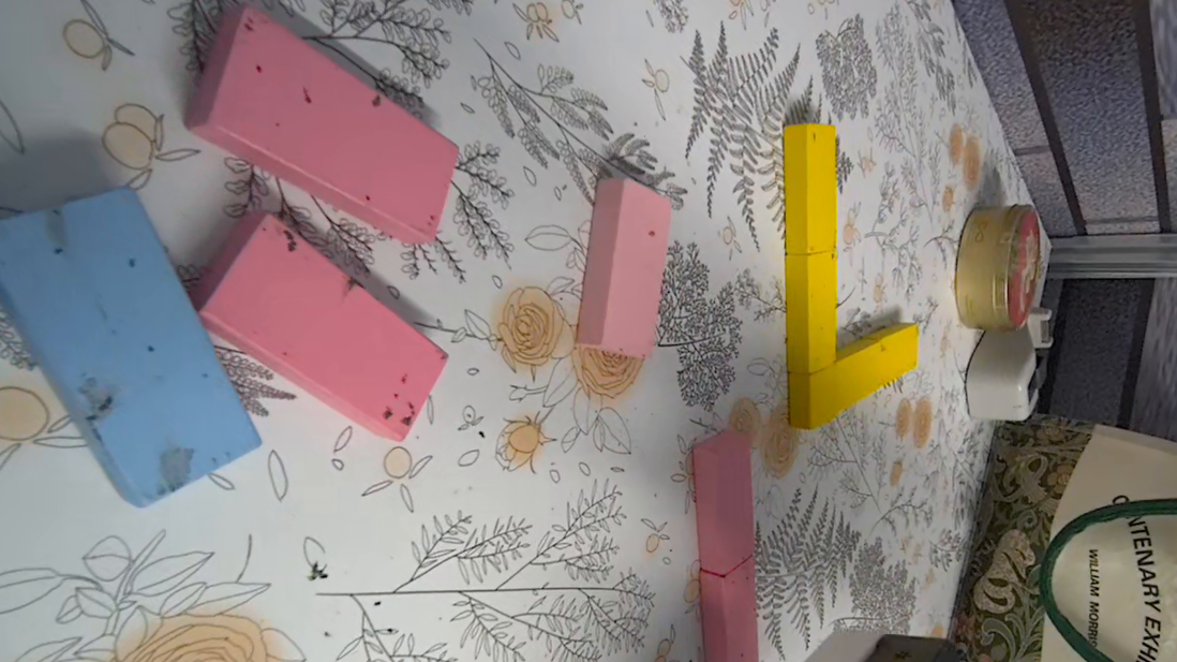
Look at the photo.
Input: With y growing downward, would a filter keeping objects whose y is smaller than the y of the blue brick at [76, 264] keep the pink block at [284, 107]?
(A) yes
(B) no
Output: A
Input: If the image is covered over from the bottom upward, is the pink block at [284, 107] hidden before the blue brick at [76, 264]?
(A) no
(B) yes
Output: A
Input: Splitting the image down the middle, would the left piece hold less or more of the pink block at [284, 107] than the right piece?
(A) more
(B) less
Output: A
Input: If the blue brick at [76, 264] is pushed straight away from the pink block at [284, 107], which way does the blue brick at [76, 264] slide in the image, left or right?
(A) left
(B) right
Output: A
